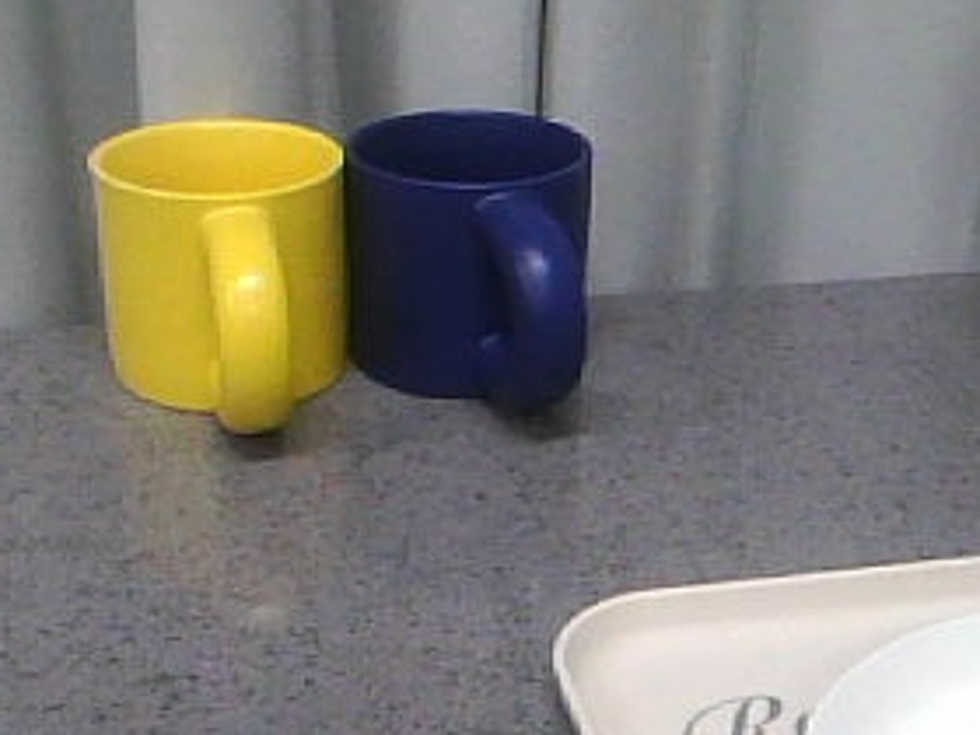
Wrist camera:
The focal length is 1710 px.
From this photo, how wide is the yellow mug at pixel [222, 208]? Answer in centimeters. about 8.3 cm
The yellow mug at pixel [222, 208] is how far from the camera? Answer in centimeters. about 56.4 cm
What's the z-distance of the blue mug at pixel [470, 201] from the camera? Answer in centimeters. about 57.2 cm
